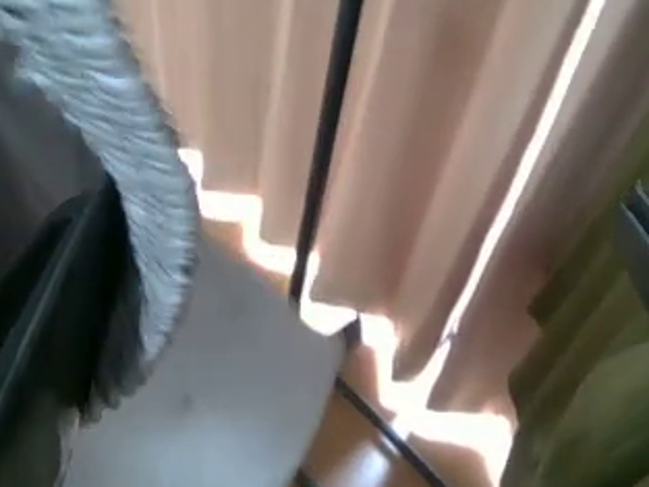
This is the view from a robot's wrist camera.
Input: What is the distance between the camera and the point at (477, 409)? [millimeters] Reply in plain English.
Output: The range from the camera to the point at (477, 409) is 1083 millimetres.
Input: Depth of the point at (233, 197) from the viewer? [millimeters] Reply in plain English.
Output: The point at (233, 197) sits 1323 millimetres from the camera.
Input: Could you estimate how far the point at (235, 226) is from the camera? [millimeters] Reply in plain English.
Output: Judging by eye, the point at (235, 226) is 1328 millimetres from the camera.
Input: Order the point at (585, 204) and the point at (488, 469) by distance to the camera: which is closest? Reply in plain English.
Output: Looking at the point at (585, 204) and the point at (488, 469), the camera sits closer to the point at (585, 204).
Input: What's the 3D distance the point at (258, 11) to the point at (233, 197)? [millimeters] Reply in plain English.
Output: The direct distance between the point at (258, 11) and the point at (233, 197) works out to 439 millimetres.
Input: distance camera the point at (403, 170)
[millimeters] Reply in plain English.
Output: From the lens, the point at (403, 170) is about 883 millimetres away.
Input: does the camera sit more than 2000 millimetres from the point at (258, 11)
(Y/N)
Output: N
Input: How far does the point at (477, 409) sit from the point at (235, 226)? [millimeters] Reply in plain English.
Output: The segment joining the point at (235, 226) and the point at (477, 409) has a length of 571 millimetres.
